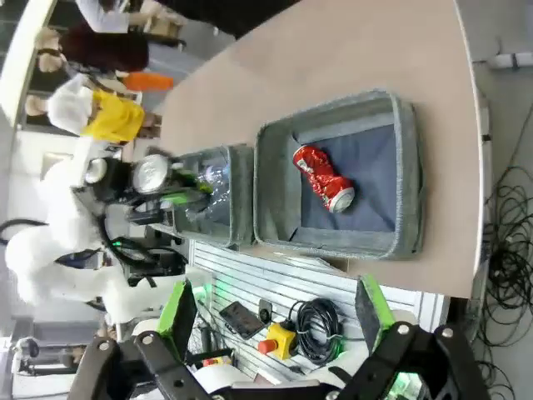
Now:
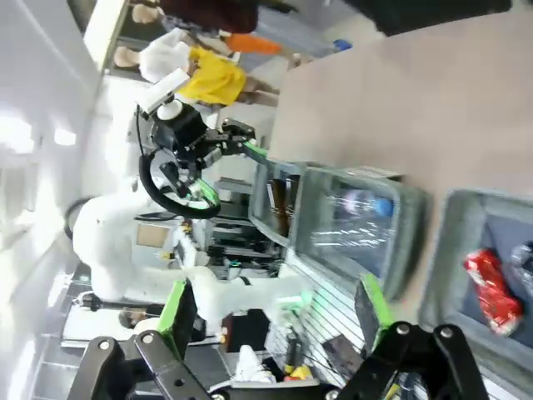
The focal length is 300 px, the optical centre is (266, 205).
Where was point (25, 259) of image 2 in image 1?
out of view
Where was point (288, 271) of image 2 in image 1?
[191, 268]
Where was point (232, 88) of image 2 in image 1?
[132, 125]
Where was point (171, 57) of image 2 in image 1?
[76, 102]
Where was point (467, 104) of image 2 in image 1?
[280, 75]
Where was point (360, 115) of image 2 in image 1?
[215, 111]
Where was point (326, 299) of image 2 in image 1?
[223, 280]
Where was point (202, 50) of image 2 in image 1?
[103, 92]
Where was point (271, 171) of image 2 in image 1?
hidden
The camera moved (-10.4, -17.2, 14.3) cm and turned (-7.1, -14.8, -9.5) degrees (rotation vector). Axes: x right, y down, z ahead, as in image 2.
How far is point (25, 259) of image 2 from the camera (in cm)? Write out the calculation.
Match in image 1: out of view, so can't triangulate
Depth ~ 258.3 cm
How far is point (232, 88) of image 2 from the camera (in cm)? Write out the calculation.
Match in image 1: (132, 125)
Lens distortion: too large to triangulate
Depth ~ 234.8 cm
